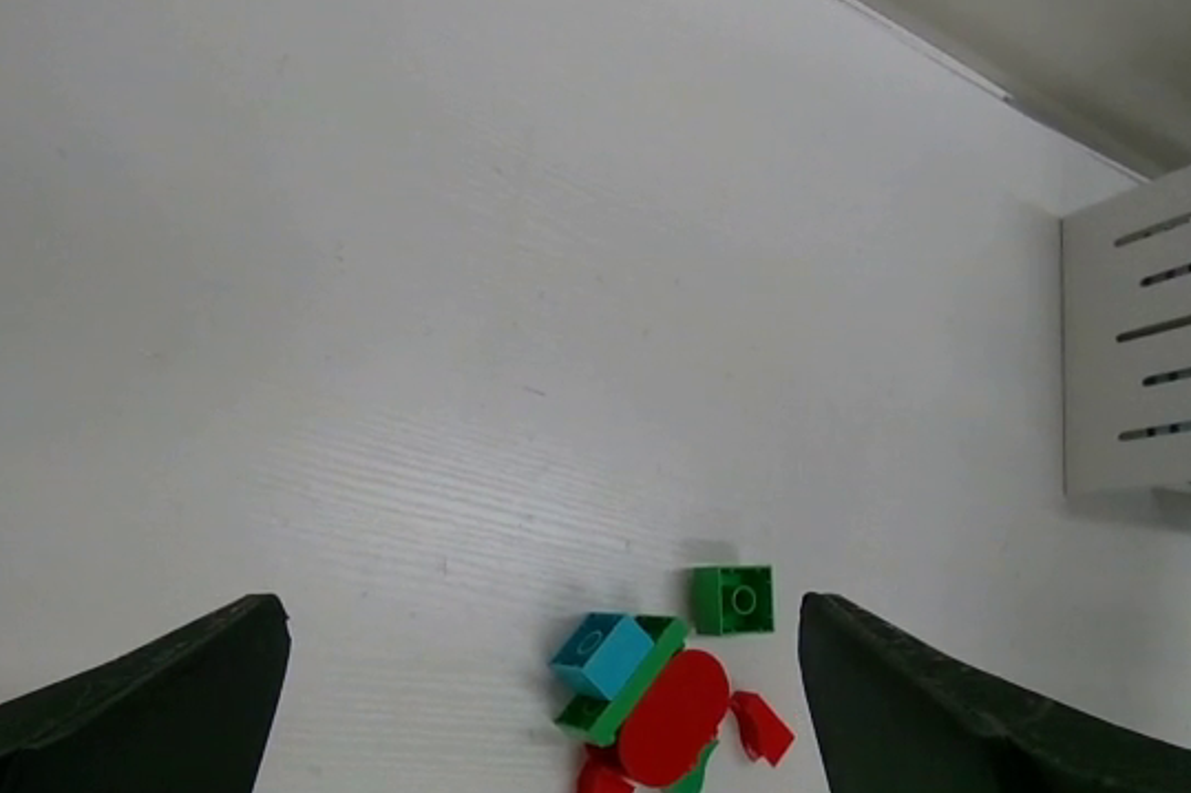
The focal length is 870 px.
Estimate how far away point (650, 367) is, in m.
0.410
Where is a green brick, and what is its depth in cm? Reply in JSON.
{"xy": [732, 595], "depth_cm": 39.6}
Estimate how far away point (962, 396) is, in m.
0.512
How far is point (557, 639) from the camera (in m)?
0.377
